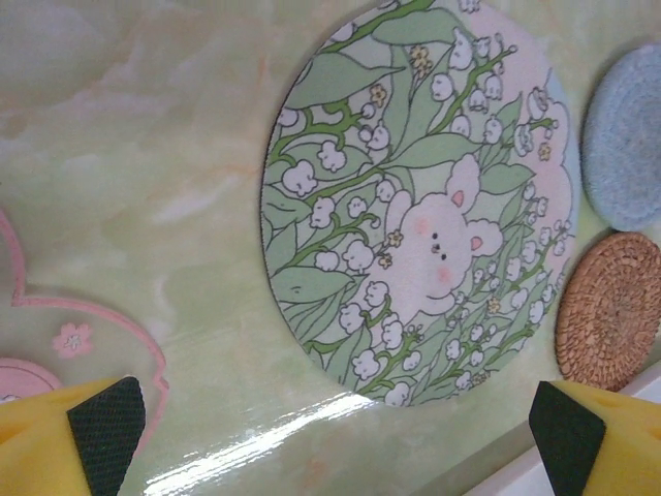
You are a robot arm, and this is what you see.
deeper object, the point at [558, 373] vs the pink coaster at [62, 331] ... The point at [558, 373]
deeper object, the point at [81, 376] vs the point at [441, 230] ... The point at [441, 230]
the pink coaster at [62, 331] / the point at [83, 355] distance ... 1.0 cm
